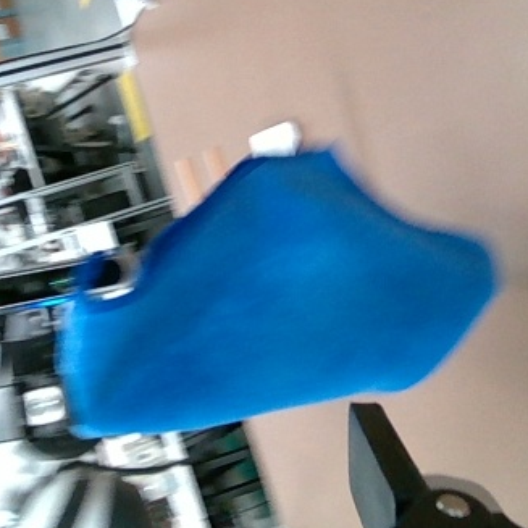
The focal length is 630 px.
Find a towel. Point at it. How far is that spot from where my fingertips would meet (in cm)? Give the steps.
Where the fingertips would meet: pixel (163, 415), depth ≈ 16.4 cm
Towel: pixel (281, 301), depth ≈ 24.2 cm
Ahead = object depth − fingertip depth = 24.2 − 16.4 = 7.8 cm
Right of the fingertips ≈ 4.1 cm
Down from the fingertips ≈ -1.6 cm
Straight-line distance = √(ahead² + right² + down²) = √(7.8² + 4.1² + (-1.6)²) = 9.0 cm
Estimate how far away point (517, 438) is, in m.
0.579
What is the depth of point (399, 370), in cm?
25.5
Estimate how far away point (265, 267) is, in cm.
24.2
